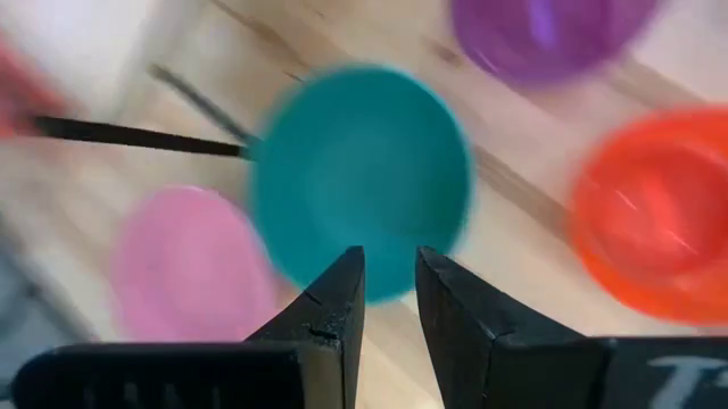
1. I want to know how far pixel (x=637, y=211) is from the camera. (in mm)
approx. 238 millimetres
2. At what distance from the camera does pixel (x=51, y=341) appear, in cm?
approx. 43.2 centimetres
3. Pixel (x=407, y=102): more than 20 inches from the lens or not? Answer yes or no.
no
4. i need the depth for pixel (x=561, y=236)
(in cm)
approx. 25.3 centimetres
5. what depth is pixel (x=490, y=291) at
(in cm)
approx. 7.7 centimetres
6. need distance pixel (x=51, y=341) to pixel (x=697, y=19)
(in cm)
approx. 66.0 centimetres
